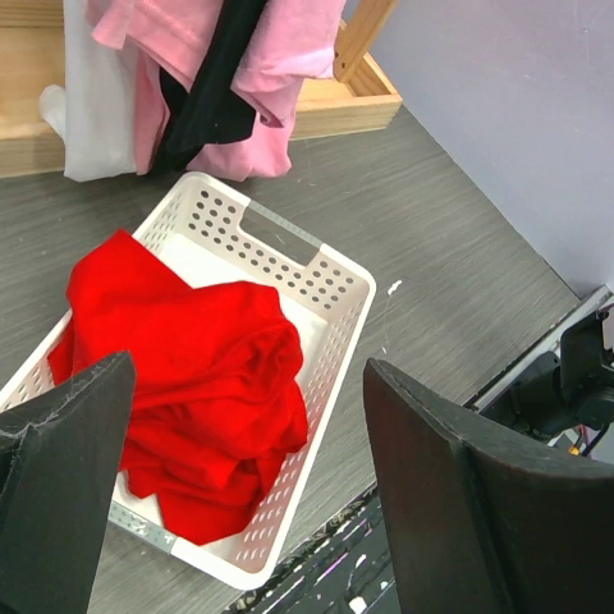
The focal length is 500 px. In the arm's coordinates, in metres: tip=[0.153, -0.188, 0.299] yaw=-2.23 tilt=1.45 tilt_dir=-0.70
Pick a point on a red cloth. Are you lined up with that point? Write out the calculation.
Red cloth: at (219, 412)
Going straight down, the gripper lands at: (131, 523)
Error right in the picture ≈ 0.038 m
Error up in the picture ≈ 0.054 m
Picture right, in the arm's axes = (cos(yaw), sin(yaw)) = (cos(-2.23), sin(-2.23)) = (-0.612, -0.790)
Picture up, in the arm's axes = (-sin(yaw), cos(yaw)) = (0.790, -0.612)
Move = error right * picture right + error up * picture up = 0.038 * (-0.612, -0.790) + 0.054 * (0.790, -0.612) = (0.019, -0.063) m
Goal = tip + move = (0.153, -0.188) + (0.019, -0.063) = (0.172, -0.251) m
Distance to move = sqrt(0.019^2 + (-0.063)^2) = 0.066 m
Lined up (within 0.02 m)? 0.066 >= 0.02, so no
